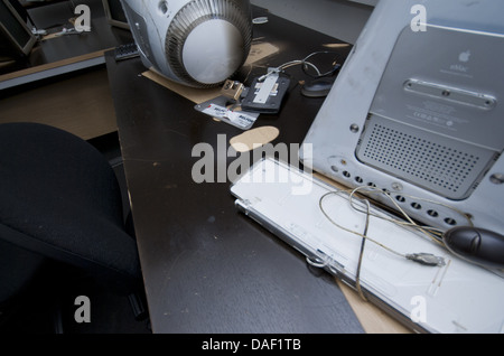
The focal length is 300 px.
Estimate depth: the computer mouse seen at <318, 87>. Report lengths in inches. Write numbers in words.
=> Twenty-seven inches
Which is farther away in this picture, pixel <398, 175> or pixel <218, 296>?
=> Pixel <398, 175>
What's the range from the camera to the monitor speaker grille (inches)? Write numbers in words.
=> Sixteen inches
The computer mouse seen at <318, 87> and the monitor speaker grille seen at <423, 158>: distance (inches)? Write numbers in words.
=> Thirteen inches
How far is it from pixel <398, 175> over to pixel <410, 128> (inches)? Write numbers in words.
=> Three inches
Looking at this photo, what's the depth of pixel <392, 278> (inches)? Write numbers in words.
=> Fourteen inches
Give an estimate of the distance between pixel <392, 278> and pixel <218, 296>. Report lengths in inches. Write numbers in words.
=> Eight inches
